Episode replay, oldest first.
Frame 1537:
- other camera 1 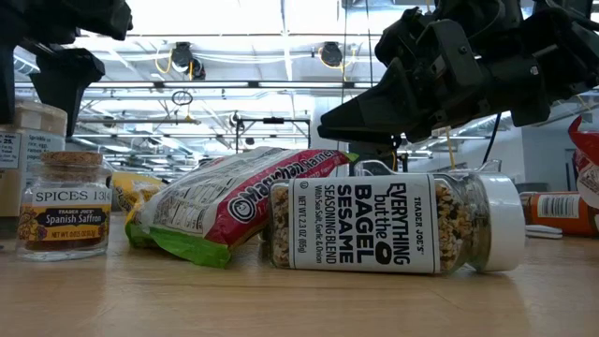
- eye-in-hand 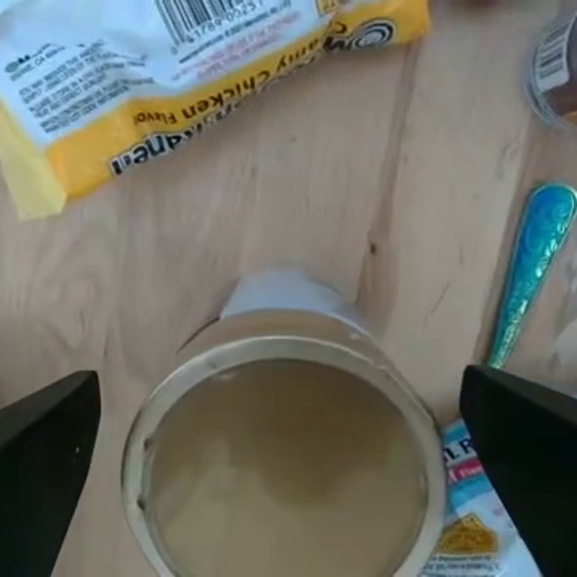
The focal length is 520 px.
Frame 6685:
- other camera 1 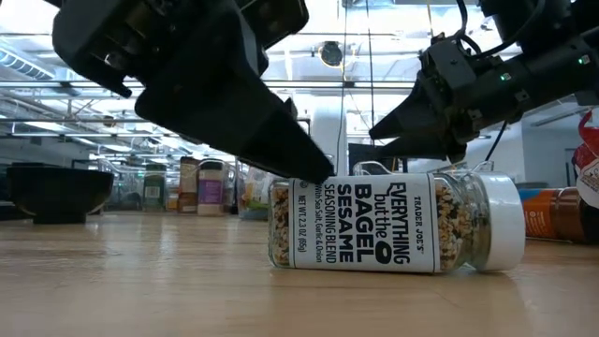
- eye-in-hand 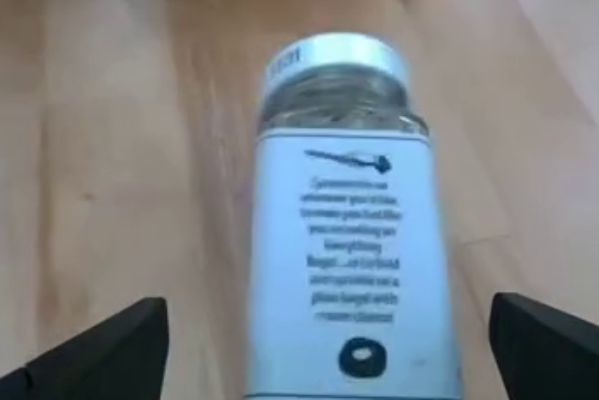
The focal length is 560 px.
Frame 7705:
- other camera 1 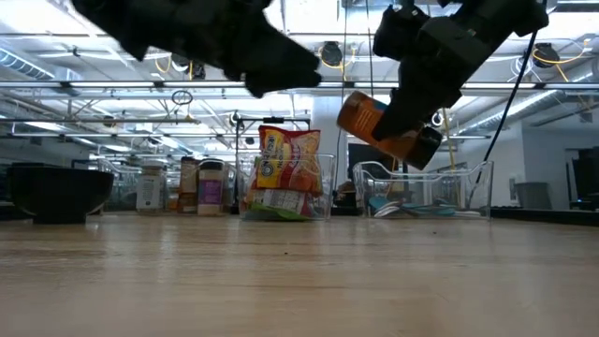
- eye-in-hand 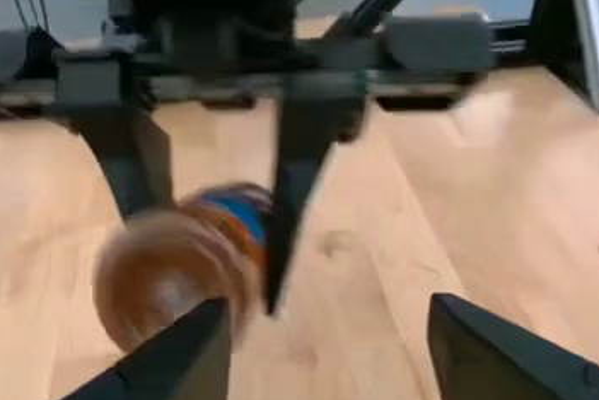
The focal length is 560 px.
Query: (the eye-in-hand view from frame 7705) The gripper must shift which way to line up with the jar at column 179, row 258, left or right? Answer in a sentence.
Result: The side of the gripper that the jar at column 179, row 258 is on is the left.
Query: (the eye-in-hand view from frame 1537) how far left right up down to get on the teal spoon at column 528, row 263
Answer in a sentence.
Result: Aligning the claw with the teal spoon at column 528, row 263 in the gripper's frame takes 96 mm right and 3 mm up.
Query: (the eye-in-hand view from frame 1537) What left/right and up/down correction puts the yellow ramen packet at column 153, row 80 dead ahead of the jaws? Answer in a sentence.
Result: To center the yellow ramen packet at column 153, row 80 on the tool axis, the gripper moves 32 mm left and 62 mm up.
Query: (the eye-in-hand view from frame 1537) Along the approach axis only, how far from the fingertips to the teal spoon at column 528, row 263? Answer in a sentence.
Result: Moving straight along its axis, the tool tip reaches the level of the teal spoon at column 528, row 263 after 81 mm.
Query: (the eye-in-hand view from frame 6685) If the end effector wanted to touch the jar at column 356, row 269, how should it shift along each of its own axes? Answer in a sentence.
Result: For the jaws to reach the jar at column 356, row 269, they need to travel 6 mm right, 7 mm up and 5 mm forward.
